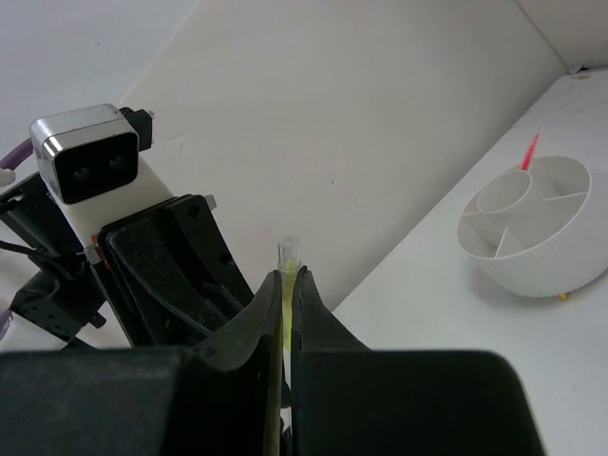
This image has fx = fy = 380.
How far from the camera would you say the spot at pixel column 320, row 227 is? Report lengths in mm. 751 millimeters.
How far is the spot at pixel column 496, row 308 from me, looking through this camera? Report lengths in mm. 461 millimeters.
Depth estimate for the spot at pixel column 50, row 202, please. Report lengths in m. 0.242 meters.
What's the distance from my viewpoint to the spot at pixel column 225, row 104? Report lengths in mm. 666 millimeters.
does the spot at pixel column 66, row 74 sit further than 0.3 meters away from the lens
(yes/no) Yes.
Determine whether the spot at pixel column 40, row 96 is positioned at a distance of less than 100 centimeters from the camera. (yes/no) Yes.
